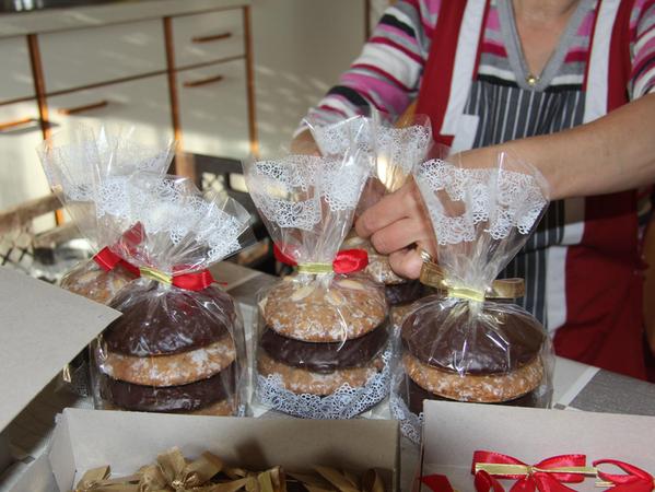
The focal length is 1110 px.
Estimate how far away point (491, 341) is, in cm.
76.0
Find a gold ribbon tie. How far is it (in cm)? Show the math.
Pixel: (529, 469)
Edges: (476, 467), (595, 471)
Span in pixels = sqrt((595 - 476)^2 + (471 - 467)^2) = 119 px
Real span ≈ 7.9 cm
Depth = focal length * real span / span in pixels = 1110 * 7.9 / 119 = 73.7 cm
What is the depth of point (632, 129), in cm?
87.0
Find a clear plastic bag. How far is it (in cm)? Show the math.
Pixel: (472, 296)
Edges: (418, 438), (501, 154)
Span in pixels = sqrt((501 - 418)^2 + (438 - 154)^2) = 296 px
Real span ≈ 20.7 cm
Depth = focal length * real span / span in pixels = 1110 * 20.7 / 296 = 77.6 cm
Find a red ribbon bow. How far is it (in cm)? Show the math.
Pixel: (339, 261)
Edges: (273, 254), (367, 261)
Span in pixels = sqrt((367 - 273)^2 + (261 - 254)^2) = 94 px
Real span ≈ 7.1 cm
Depth = focal length * real span / span in pixels = 1110 * 7.1 / 94 = 83.8 cm
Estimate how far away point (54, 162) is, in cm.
83.9
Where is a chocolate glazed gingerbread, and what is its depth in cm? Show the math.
Pixel: (489, 338)
Edges: (402, 335), (544, 341)
Span in pixels = sqrt((544 - 402)^2 + (341 - 335)^2) = 142 px
Real span ≈ 9.8 cm
Depth = focal length * real span / span in pixels = 1110 * 9.8 / 142 = 76.6 cm
